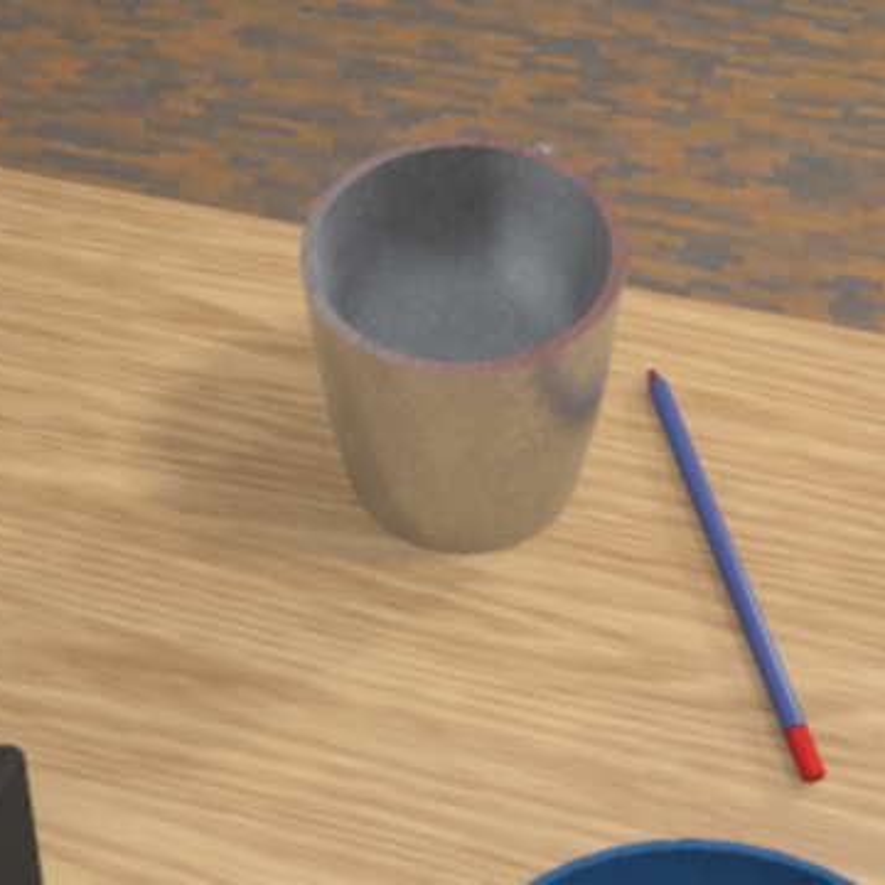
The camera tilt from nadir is 36°.
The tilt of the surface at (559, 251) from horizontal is 88°.
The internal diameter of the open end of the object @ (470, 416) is 3.1 inches.
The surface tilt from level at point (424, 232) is 88°.
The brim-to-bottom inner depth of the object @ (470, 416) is 3.7 inches.
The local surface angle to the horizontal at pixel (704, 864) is 76°.
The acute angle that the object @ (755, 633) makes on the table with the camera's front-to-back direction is 11°.
